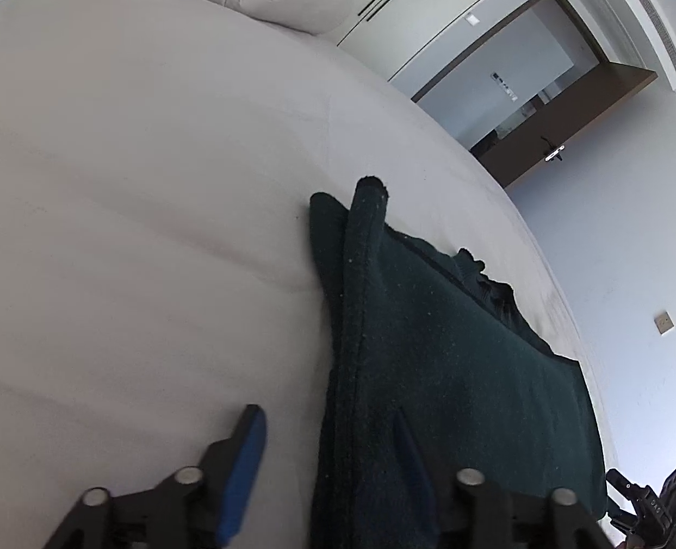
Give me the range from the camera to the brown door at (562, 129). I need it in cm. around 176.0cm
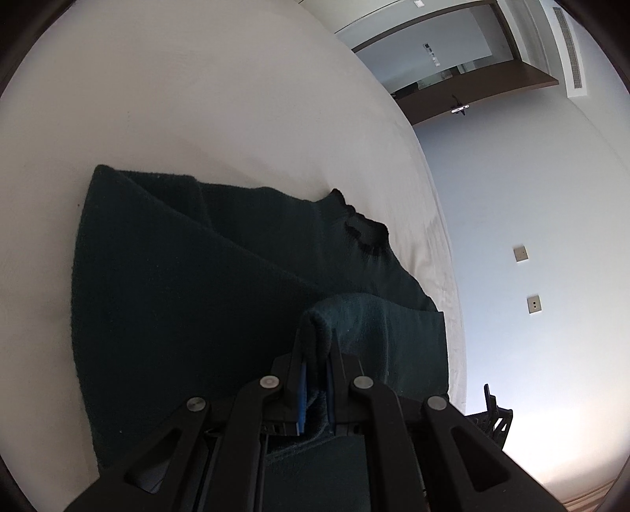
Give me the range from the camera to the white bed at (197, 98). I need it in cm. around 15.4cm
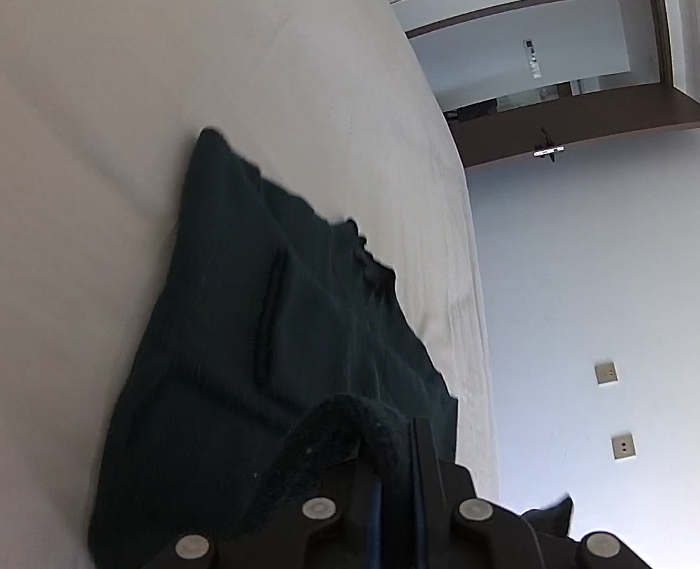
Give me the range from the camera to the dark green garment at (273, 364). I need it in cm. around 25.7cm
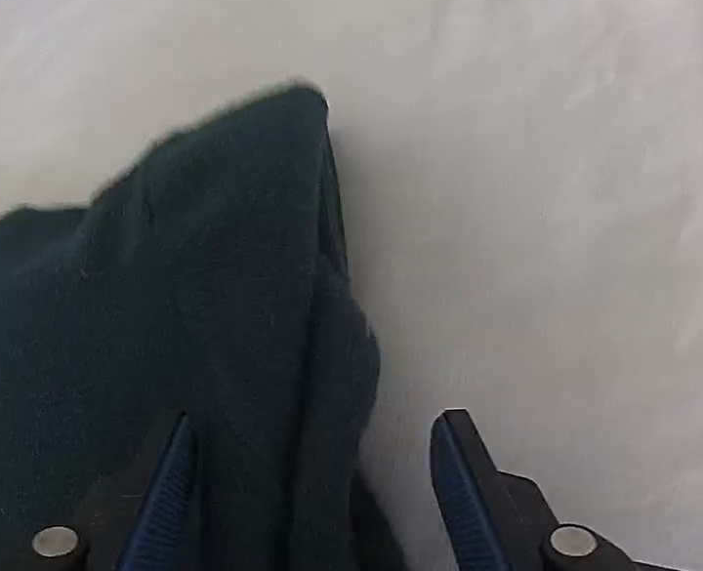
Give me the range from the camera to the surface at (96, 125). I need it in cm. around 30.1cm
